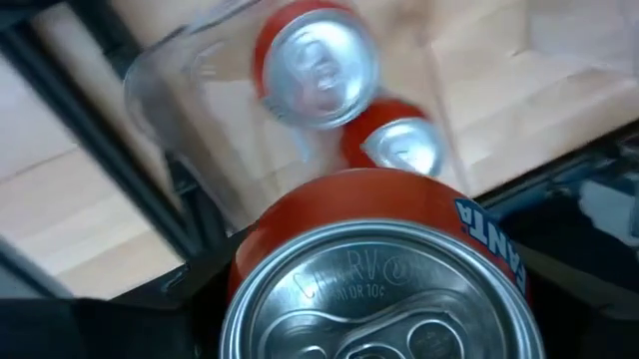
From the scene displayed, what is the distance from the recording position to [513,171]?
383mm

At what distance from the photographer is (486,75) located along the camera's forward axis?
1.035 ft

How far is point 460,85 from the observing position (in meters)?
0.314

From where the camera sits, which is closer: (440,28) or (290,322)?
(290,322)

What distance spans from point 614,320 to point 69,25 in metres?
0.308

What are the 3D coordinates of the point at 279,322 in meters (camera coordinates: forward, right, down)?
(0.062, -0.008, 0.027)

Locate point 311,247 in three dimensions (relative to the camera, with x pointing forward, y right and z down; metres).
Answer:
(0.061, -0.002, 0.012)

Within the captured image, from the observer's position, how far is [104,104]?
0.814 ft

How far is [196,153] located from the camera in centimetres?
28.3

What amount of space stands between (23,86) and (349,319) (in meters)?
0.292

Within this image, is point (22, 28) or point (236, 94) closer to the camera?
point (22, 28)

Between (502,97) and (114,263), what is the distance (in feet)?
1.394

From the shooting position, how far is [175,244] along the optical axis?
0.985ft

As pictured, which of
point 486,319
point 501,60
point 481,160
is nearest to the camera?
point 486,319

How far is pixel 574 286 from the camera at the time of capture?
0.063 m

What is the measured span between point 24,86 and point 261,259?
0.275 metres

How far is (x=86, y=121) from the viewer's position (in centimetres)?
24.0

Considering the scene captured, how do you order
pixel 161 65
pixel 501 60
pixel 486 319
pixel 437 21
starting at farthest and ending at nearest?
pixel 501 60 → pixel 437 21 → pixel 161 65 → pixel 486 319

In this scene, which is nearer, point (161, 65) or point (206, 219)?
point (161, 65)

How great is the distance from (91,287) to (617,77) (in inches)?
23.79

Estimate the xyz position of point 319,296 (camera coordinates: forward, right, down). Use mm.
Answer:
(62, -1, 22)

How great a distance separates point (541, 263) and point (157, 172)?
0.938ft

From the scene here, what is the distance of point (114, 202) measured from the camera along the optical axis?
28.5 centimetres
